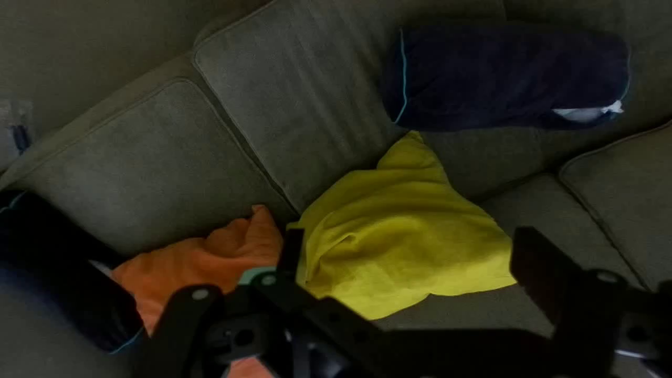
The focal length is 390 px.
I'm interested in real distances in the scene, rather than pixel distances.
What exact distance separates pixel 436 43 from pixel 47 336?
113.5 centimetres

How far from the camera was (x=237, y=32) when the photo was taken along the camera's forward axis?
717mm

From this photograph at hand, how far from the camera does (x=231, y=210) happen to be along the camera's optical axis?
2.963 feet

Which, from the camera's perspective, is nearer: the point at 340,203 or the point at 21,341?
the point at 340,203

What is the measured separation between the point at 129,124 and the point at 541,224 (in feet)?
2.782

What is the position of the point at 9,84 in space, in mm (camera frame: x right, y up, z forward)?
(-1015, 331, 1186)

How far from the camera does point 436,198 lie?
2.314 ft

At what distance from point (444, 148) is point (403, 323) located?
1.241 ft

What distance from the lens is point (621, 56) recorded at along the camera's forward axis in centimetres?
62.1

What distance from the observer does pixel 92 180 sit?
0.851 m

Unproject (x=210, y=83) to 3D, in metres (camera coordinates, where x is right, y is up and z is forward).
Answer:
(-0.252, 0.214, 0.756)

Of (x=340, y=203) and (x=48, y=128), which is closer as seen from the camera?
(x=340, y=203)

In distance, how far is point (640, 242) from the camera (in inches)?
26.19

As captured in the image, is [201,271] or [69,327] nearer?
[201,271]

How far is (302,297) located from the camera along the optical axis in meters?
0.103

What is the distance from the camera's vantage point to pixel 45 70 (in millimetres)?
1170

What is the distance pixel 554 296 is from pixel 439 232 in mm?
537

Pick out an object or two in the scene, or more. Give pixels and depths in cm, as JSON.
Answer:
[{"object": "sausage pillow", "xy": [504, 79], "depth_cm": 62.4}]
